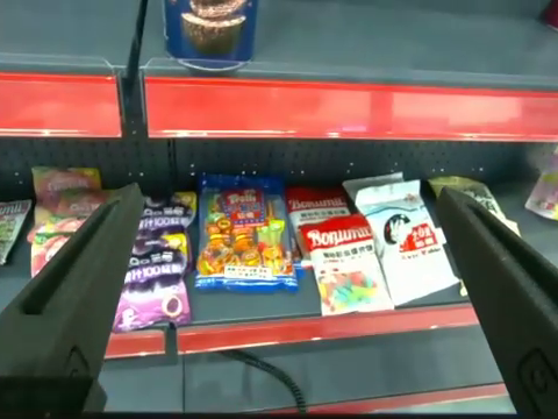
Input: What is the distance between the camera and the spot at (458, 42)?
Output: approximately 0.355 m
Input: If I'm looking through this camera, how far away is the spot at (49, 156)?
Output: approximately 0.648 m
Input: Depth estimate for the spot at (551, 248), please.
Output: approximately 0.808 m
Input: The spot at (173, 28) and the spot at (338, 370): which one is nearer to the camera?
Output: the spot at (173, 28)
